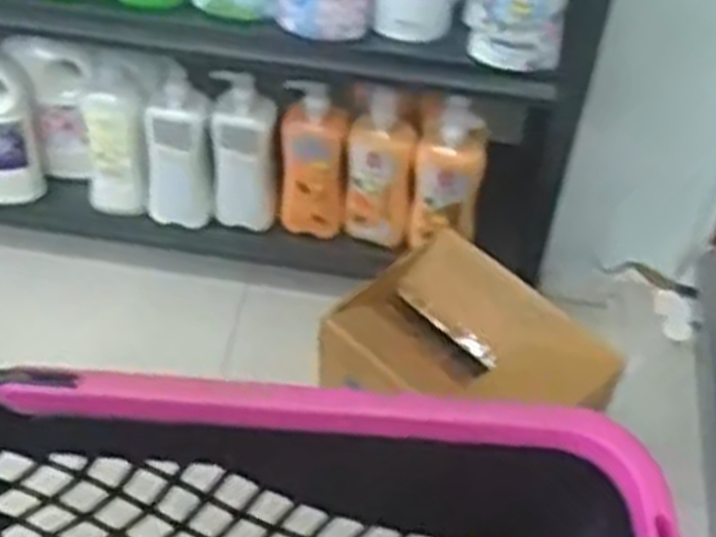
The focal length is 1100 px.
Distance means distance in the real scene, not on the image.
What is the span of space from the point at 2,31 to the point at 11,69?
0.248 ft

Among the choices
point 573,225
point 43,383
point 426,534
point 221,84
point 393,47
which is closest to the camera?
point 43,383

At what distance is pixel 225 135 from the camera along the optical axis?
1.529 m

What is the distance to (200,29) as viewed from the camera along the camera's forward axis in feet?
4.619

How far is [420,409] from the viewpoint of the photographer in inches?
29.68

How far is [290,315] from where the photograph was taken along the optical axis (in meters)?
1.726

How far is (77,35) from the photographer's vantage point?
1.463 metres

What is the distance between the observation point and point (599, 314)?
1.801m

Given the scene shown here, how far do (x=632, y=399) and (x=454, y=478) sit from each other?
1.024m

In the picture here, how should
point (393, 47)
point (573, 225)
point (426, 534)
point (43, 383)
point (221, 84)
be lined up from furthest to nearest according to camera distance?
1. point (573, 225)
2. point (221, 84)
3. point (393, 47)
4. point (426, 534)
5. point (43, 383)

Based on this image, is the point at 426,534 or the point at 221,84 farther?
the point at 221,84

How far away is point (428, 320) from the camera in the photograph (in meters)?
1.394

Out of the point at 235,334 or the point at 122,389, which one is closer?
the point at 122,389

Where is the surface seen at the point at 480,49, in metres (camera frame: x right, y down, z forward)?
(0.146, -0.261, 1.294)

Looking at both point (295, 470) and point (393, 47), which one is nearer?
point (295, 470)

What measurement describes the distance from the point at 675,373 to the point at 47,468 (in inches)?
45.54

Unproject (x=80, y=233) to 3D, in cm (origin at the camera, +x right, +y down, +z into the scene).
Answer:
(-42.4, -5.3, 168.9)

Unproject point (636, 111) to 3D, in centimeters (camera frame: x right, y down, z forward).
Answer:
(40.2, -22.7, 156.7)

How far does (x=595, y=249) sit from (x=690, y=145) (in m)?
0.249

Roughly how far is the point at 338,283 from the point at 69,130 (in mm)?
456

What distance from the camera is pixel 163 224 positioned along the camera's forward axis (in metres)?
1.634

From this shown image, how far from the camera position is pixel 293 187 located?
5.126ft

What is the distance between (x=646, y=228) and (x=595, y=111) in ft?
0.780
